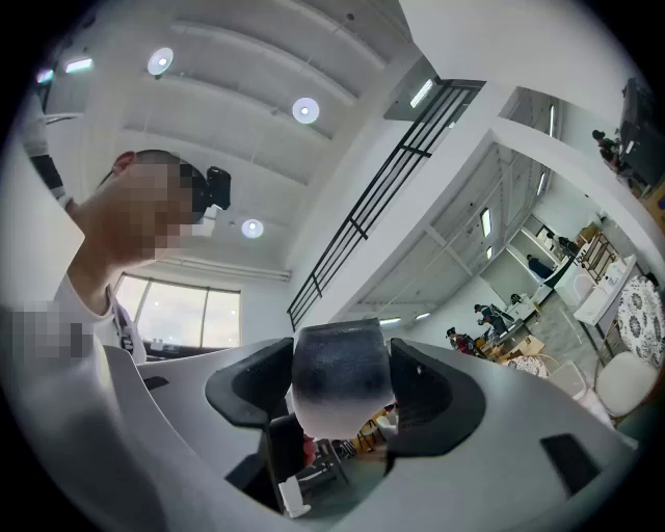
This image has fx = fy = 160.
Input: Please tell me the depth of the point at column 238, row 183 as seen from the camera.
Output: 11.4 feet
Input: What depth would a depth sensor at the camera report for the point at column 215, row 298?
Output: 11.7 feet
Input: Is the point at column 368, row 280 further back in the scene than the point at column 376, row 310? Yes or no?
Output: no
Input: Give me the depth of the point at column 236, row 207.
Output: 12.7 feet
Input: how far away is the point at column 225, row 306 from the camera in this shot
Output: 11.8 feet
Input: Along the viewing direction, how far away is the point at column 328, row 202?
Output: 11.8 feet
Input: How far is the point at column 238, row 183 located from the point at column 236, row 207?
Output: 2.3 feet
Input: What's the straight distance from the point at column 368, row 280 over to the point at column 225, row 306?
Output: 12.5 feet
